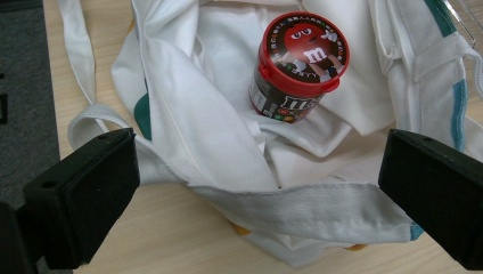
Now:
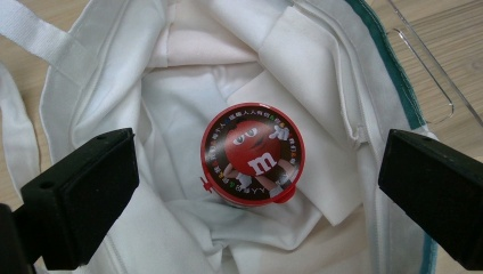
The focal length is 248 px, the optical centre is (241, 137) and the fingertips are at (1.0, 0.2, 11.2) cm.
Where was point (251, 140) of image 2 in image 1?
[306, 37]
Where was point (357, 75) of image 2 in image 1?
[392, 8]
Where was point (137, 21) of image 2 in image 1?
out of view
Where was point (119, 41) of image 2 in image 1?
out of view
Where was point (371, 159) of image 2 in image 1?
[403, 72]
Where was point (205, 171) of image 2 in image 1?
[266, 57]
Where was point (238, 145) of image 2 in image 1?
[295, 39]
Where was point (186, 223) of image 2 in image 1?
[237, 114]
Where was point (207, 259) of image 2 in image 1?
[256, 144]
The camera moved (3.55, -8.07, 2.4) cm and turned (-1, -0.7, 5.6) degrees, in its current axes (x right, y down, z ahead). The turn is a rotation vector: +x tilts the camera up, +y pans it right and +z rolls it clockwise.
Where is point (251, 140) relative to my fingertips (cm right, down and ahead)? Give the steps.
Same point in image 1: (306, 37)
Lens distortion: small
Without the rotation = (306, 37) rotated by (1, 0.7, -5.6) degrees = (299, 26)
Disparity in y = 26 − 140 = -114 px
Pixels from centre = 26 − 137 = -111 px
Depth = (focal length × move down − pixels from centre × move ahead) / disparity = (248 × (-8.07) − (-111) × 2.4) / (-114) = (-2001.36 − (-266.4)) / (-114) = -1734.96 / (-114) = 15.2 cm
Right of the camera = (x − centre x) × depth / focal length = (251 − 241) × 15.2 / 248 = 0.6 cm
Down from the camera = (y − centre y) × depth / focal length = (140 − 137) × 15.2 / 248 = 0.2 cm
Offset = (right, down, depth) − fingertips = (0.6, 0.2, 15.2) − (1.0, 0.2, 11.2) = (-0.4, 0.0, 4.0) cm
Between the fingers? no
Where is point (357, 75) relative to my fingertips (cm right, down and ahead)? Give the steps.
Same point in image 1: (392, 8)
Lens distortion: small
Without the rotation = (392, 8) rotated by (1, 0.7, -5.6) degrees = (384, -13)
Disparity in y = -13 − 75 = -88 px
Pixels from centre = -13 − 137 = -150 px
Depth = (focal length × move down − pixels from centre × move ahead) / disparity = (248 × (-8.07) − (-150) × 2.4) / (-88) = (-2001.36 − (-360)) / (-88) = -1641.36 / (-88) = 18.7 cm
Right of the camera = (x − centre x) × depth / focal length = (357 − 241) × 18.7 / 248 = 8.7 cm
Down from the camera = (y − centre y) × depth / focal length = (75 − 137) × 18.7 / 248 = -4.7 cm
Offset = (right, down, depth) − fingertips = (8.7, -4.7, 18.7) − (1.0, 0.2, 11.2) = (7.7, -4.9, 7.5) cm
Between the fingers? no
